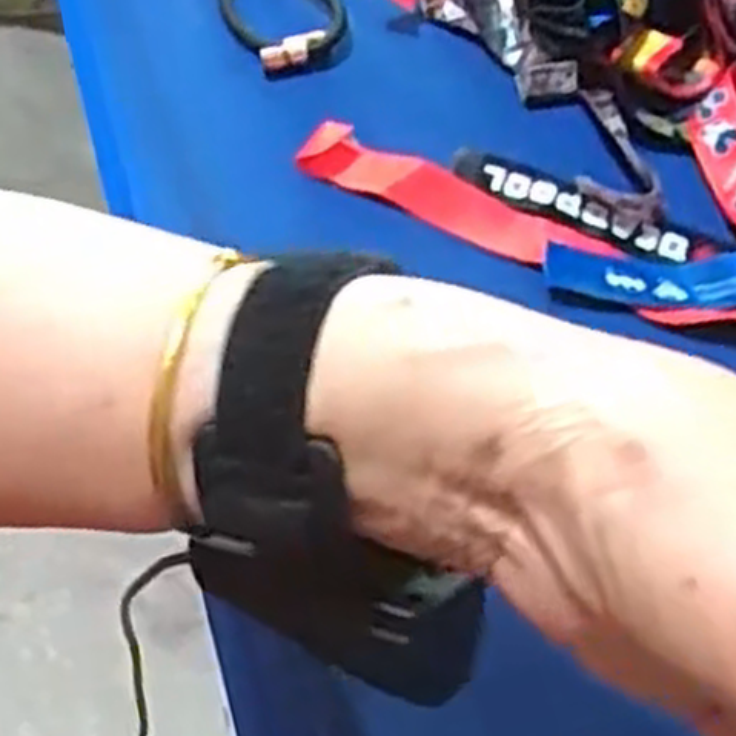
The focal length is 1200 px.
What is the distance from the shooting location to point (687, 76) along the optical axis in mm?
482

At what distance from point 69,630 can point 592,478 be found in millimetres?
966

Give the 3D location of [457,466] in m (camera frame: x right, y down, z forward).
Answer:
(0.016, 0.018, 0.236)

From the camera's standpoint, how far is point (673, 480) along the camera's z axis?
0.209 meters

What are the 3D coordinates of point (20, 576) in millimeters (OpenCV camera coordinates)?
(-320, 191, 1100)

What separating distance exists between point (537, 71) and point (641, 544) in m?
0.295

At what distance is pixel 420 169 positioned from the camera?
447 millimetres

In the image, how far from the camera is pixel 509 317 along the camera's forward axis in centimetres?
24.5

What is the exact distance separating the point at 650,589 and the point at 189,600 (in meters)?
0.865

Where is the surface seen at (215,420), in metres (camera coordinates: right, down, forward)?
(-0.033, 0.011, 0.257)

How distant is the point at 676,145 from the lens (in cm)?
46.4

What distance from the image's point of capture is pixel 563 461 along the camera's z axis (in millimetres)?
221

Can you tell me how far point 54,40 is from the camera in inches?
55.98

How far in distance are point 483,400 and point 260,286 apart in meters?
0.057

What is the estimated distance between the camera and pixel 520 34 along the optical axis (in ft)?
1.528

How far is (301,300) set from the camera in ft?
0.826
